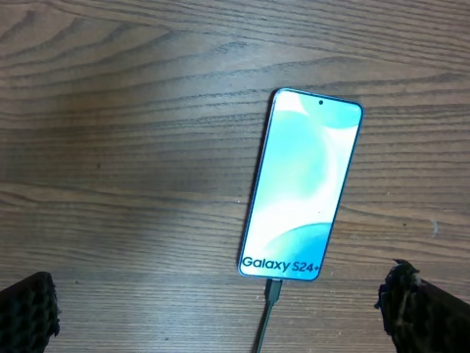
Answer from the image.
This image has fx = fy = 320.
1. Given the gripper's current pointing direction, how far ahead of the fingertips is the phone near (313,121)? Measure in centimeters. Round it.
17 cm in the pointing direction.
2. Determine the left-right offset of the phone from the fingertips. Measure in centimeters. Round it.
Best guess: 8 cm right.
